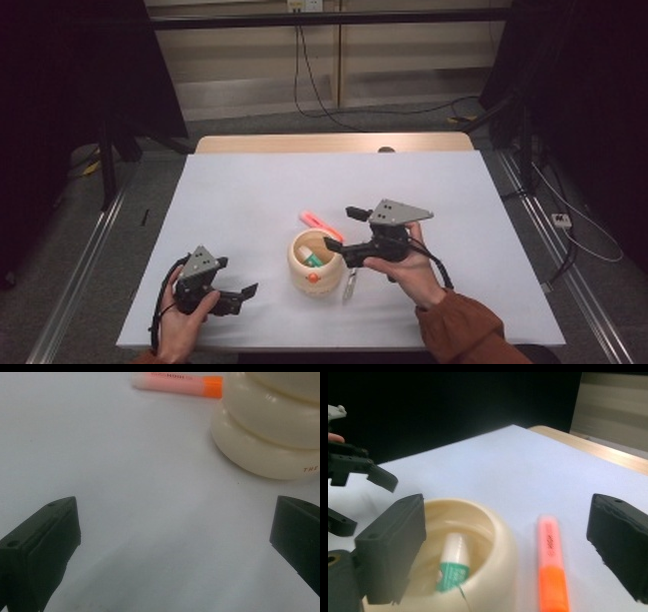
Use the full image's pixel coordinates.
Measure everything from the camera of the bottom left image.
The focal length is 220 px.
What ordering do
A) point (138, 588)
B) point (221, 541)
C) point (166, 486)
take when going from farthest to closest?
point (166, 486) → point (221, 541) → point (138, 588)

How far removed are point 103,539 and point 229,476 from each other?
109mm

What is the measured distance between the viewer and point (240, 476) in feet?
0.585

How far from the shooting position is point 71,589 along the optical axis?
11.6 centimetres

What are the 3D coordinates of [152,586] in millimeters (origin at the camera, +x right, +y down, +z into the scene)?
(-4, 53, 121)

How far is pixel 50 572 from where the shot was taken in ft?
0.230

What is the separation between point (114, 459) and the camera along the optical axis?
0.176 m

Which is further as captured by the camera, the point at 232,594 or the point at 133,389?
the point at 133,389

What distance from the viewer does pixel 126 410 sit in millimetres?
217

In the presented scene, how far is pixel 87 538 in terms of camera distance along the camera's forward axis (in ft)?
0.440

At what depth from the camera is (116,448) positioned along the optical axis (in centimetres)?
18.4

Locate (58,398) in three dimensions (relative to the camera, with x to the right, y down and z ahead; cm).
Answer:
(-10.4, -9.6, 21.9)

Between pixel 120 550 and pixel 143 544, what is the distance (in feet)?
0.048

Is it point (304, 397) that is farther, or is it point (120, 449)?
point (120, 449)

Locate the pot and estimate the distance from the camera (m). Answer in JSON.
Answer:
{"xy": [287, 432], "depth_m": 0.137}

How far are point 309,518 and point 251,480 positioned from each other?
116 mm

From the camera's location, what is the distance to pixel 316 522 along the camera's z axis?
6.4cm

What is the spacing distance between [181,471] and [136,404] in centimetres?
9.9
